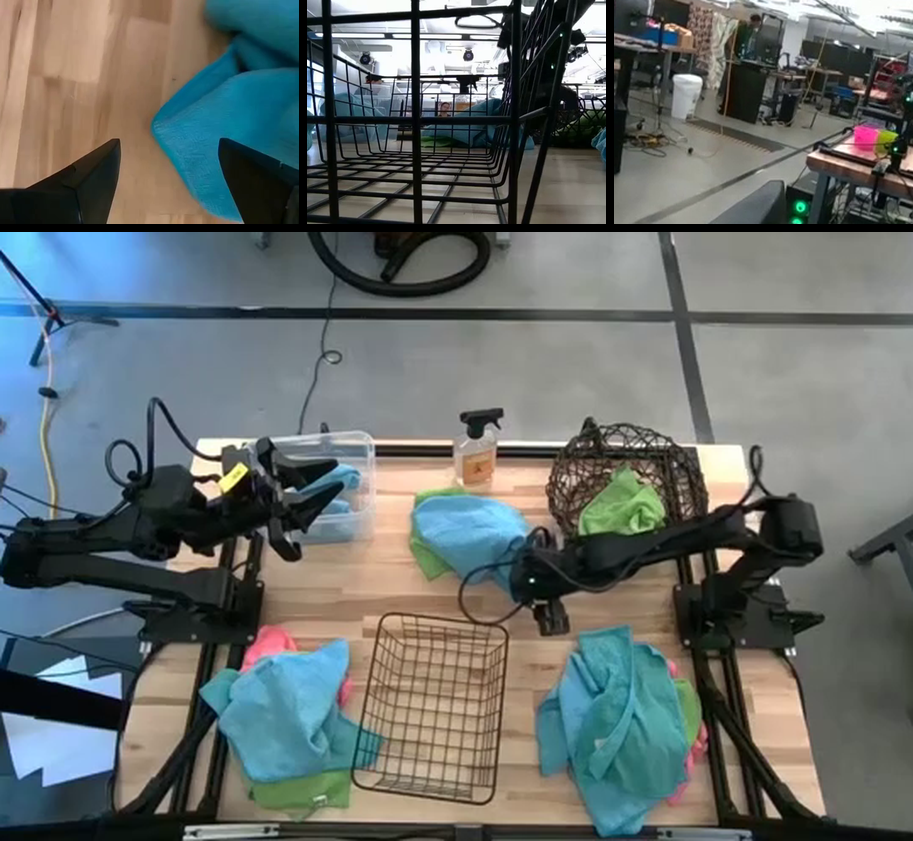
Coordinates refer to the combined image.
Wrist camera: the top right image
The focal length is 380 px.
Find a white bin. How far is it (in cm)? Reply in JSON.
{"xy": [685, 96], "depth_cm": 546.4}
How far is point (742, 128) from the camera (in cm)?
574.2
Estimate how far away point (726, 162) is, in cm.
421.8
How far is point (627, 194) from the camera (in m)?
2.993
